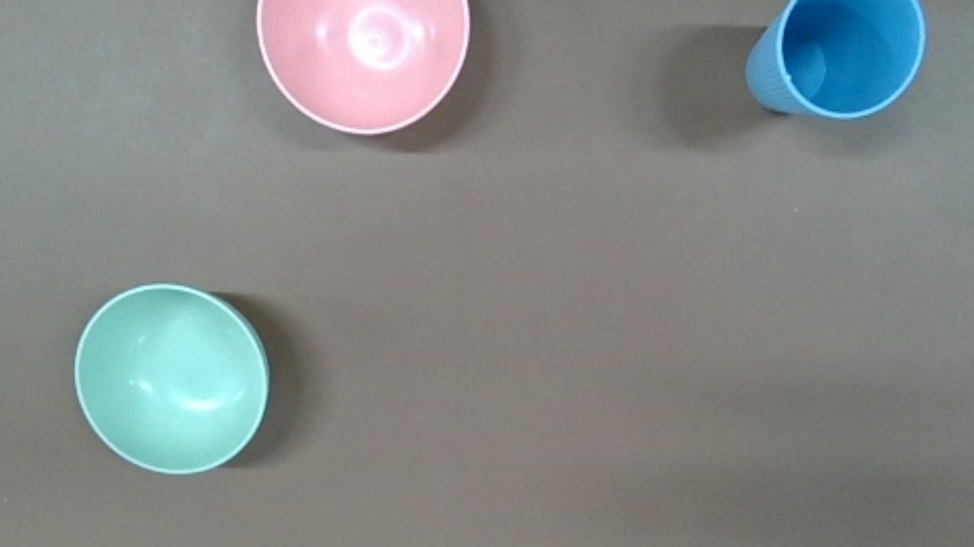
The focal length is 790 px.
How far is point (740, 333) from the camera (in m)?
0.573
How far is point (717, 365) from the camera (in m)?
0.578
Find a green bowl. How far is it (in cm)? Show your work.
Location: (173, 369)
Edge pixels: (75, 378), (268, 378)
Apparent size = 268 - 75 = 193 px
Actual size ≈ 13.0 cm
Depth = focal length * actual size / apparent size = 790 * 13.0 / 193 = 53.2 cm
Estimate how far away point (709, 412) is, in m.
0.584
